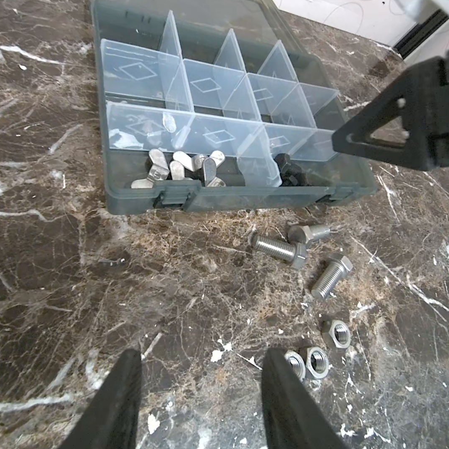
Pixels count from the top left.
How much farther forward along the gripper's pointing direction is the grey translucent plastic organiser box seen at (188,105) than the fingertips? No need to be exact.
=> 20 centimeters.
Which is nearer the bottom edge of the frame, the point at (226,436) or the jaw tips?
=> The point at (226,436).
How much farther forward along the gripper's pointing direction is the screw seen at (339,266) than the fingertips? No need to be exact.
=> 17 centimeters.
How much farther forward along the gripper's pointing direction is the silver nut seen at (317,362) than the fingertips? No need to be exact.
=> 11 centimeters.
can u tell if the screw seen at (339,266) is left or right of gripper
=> Right.
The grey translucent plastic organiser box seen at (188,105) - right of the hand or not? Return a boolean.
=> False
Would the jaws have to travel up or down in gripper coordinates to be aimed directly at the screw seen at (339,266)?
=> Down.
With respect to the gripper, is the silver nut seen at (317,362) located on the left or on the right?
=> Right.
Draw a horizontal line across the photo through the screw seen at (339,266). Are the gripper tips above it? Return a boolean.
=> False.
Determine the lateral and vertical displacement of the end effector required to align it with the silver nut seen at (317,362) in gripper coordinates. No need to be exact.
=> Right: 11 centimeters, down: 15 centimeters.
